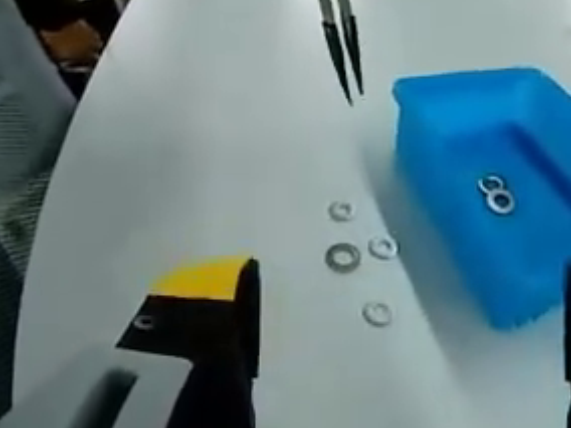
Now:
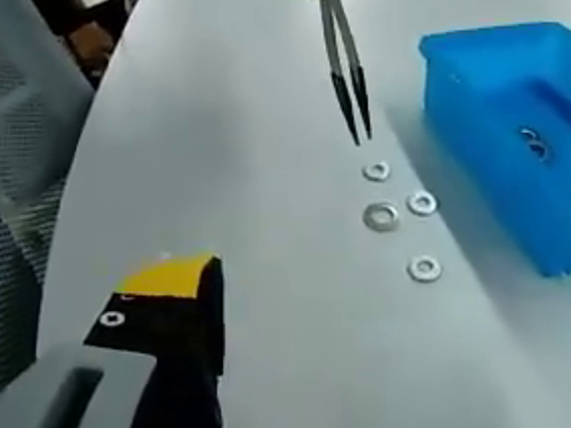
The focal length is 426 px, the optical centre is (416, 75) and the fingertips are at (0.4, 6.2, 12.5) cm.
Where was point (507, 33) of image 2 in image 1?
[481, 78]
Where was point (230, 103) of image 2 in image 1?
[208, 118]
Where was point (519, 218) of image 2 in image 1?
[476, 271]
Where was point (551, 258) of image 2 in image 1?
[504, 311]
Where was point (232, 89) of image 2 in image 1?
[213, 101]
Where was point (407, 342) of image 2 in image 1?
[357, 382]
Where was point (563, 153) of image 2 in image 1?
[529, 203]
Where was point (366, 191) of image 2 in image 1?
[331, 230]
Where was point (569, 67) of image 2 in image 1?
[543, 114]
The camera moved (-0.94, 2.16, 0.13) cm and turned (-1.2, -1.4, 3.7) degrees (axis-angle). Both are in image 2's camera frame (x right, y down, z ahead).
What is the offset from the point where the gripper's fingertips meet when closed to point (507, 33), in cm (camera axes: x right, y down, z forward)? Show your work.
Match in image 1: (481, 78)
Lens distortion: small
With the camera's turn undone = (481, 78) rotated by (1.2, 1.4, -3.7) degrees = (491, 65)
Shift in y = 65 - 33 = 32 px
Pixels from centre = 65 - 75 = -10 px
Depth = (focal length × move down - pixels from centre × move ahead) / shift = (426 × 2.16 - (-10) × 0.13) / 32 = (920.16 - (-1.3)) / 32 = 921.46 / 32 = 28.8 cm
Right of the camera ≈ 6.3 cm
Down from the camera ≈ -2.9 cm
From the fingertips = (right, down, depth) - fingertips = (6.3, -2.9, 28.8) - (0.4, 6.2, 12.5) = (5.9, -9.1, 16.3) cm
If I closed now, would that point be between the fingertips? no
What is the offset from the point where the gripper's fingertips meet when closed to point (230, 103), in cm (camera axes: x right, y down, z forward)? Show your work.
Match in image 1: (208, 118)
Lens distortion: too large to triangulate
Estimated depth ≈ 28.3 cm
Right of the camera ≈ -13.3 cm
Down from the camera ≈ 2.0 cm
From the fingertips = (right, down, depth) - fingertips = (-13.3, 2.0, 28.3) - (0.4, 6.2, 12.5) = (-13.7, -4.2, 15.8) cm
If I closed now, would that point be between the fingertips? no
